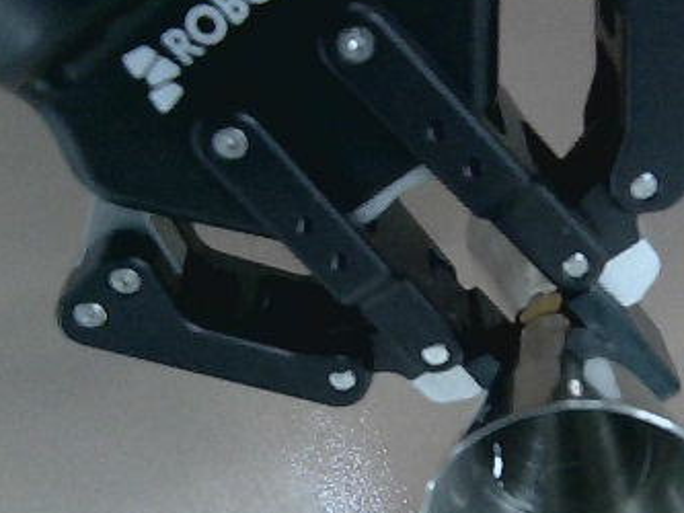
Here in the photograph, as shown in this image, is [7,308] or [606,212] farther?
[7,308]

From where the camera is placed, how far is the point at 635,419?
5.85 inches

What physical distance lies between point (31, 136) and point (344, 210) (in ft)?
0.796

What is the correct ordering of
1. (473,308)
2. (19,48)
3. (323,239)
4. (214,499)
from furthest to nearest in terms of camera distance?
(214,499) > (473,308) > (323,239) > (19,48)

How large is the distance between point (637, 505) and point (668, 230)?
6.76 inches

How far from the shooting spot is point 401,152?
14.7cm

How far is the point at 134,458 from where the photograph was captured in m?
0.366

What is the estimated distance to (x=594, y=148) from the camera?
15.6cm

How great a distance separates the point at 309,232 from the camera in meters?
0.150

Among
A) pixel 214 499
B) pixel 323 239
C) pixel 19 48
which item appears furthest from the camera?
pixel 214 499

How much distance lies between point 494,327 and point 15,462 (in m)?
0.264

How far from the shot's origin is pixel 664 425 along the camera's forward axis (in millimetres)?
132

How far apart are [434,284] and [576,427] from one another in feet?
0.117

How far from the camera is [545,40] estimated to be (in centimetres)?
31.4

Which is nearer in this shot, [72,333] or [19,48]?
[19,48]

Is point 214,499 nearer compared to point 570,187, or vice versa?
point 570,187

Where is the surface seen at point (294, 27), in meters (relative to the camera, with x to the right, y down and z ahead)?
(-0.006, -0.031, 0.136)

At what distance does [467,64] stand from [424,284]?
0.041 meters

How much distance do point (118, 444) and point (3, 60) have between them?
0.858 feet

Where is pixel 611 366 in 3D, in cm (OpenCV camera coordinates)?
(4.3, 1.7, 14.8)

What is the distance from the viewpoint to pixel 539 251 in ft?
0.507

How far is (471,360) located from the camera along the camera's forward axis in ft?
0.558

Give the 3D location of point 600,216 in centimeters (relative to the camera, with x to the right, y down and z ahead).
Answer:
(4.3, -0.7, 15.5)
